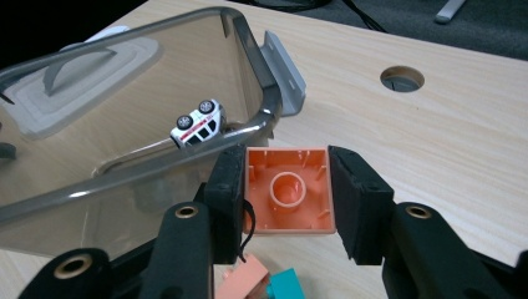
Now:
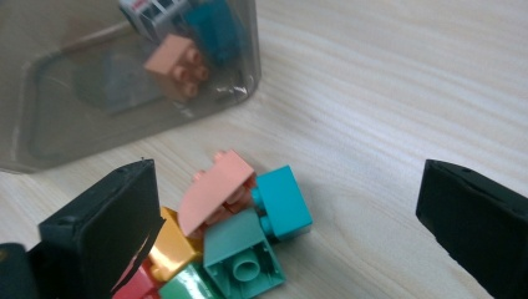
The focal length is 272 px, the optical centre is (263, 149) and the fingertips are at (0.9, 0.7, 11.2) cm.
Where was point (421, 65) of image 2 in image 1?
[392, 180]
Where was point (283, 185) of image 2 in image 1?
[288, 283]
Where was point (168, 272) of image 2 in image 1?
out of view
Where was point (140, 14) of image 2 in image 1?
[185, 142]
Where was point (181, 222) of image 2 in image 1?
out of view
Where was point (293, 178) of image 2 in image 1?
[296, 278]
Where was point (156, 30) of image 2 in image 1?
[194, 153]
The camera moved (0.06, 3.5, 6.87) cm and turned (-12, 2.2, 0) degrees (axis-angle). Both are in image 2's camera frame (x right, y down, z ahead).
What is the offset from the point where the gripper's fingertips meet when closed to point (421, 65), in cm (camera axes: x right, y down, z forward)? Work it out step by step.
Match in image 1: (392, 180)
Lens distortion: small
Corrected for the turn = (392, 180) rotated by (12, -2.2, 0) degrees = (379, 123)
Disparity in y = 123 - 65 = 58 px
Pixels from centre = 123 - 149 = -26 px
Depth = (focal length × move down - pixels from centre × move ahead) / disparity = (272 × 3.5 - (-26) × 6.87) / 58 = (952 - (-178.62)) / 58 = 1130.62 / 58 = 19.5 cm
Right of the camera ≈ 11.5 cm
Down from the camera ≈ -6.1 cm
Offset = (right, down, depth) - fingertips = (11.5, -6.1, 19.5) - (0.9, 0.7, 11.2) = (10.6, -6.8, 8.3) cm
Would the fingertips close on that exact spot? no
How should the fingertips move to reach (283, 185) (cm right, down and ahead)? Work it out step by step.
Match in image 1: (288, 283)
Lens distortion: small
Corrected for the turn = (288, 283) rotated by (12, -2.2, 0) degrees = (276, 218)
Disparity in y = 218 - 185 = 33 px
Pixels from centre = 218 - 149 = 69 px
Depth = (focal length × move down - pixels from centre × move ahead) / disparity = (272 × 3.5 - 69 × 6.87) / 33 = (952 - 474.03) / 33 = 477.97 / 33 = 14.5 cm
Right of the camera = (x - centre x) × depth / focal length = (283 - 263) × 14.5 / 272 = 1.1 cm
Down from the camera = (y - centre y) × depth / focal length = (185 - 149) × 14.5 / 272 = 1.9 cm
Offset = (right, down, depth) - fingertips = (1.1, 1.9, 14.5) - (0.9, 0.7, 11.2) = (0.2, 1.2, 3.3) cm
Would the fingertips close on that exact spot? no
